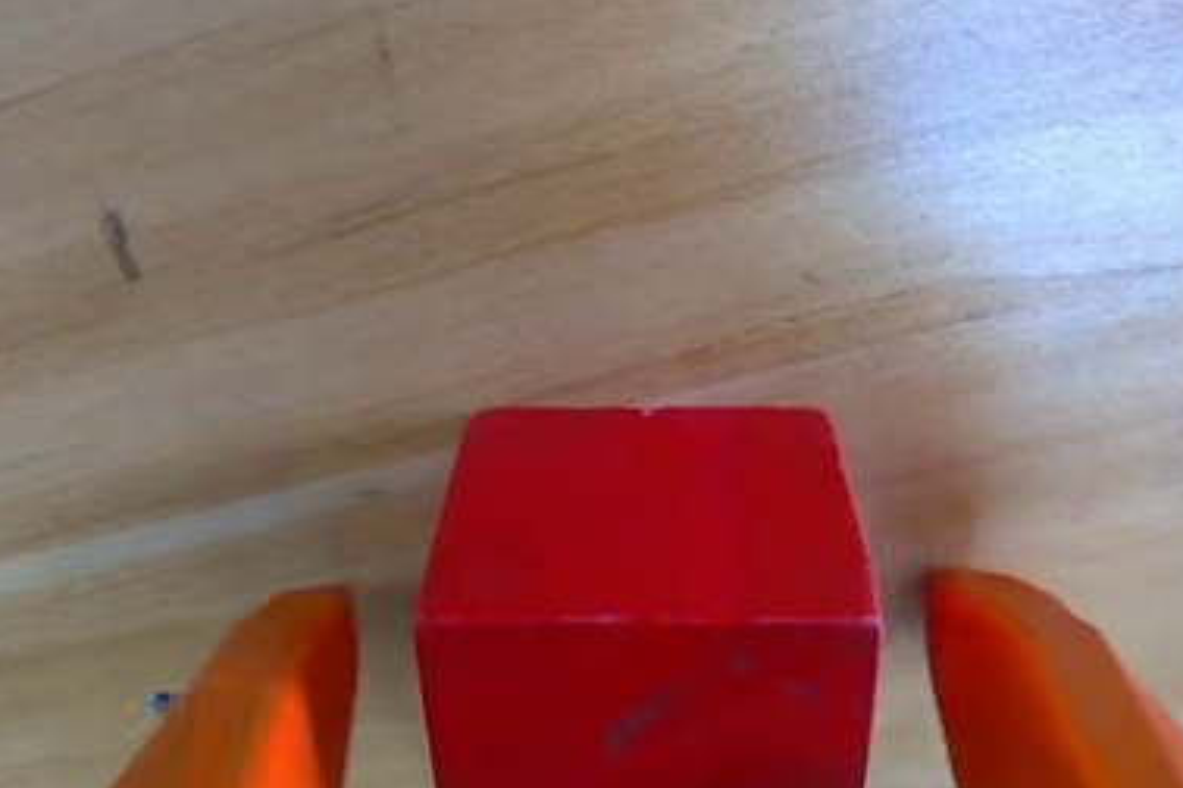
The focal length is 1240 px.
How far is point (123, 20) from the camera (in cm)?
11.8
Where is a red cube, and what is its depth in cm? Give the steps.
Position in the image: (646, 651)
Edges: (420, 667), (877, 667)
Apparent size = 877 − 420 = 457 px
Actual size ≈ 3.9 cm
Distance from the camera = focal length × actual size ÷ apparent size = 1240 × 3.9 ÷ 457 = 10.6 cm
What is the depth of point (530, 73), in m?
0.119
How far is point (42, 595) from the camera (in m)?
0.156
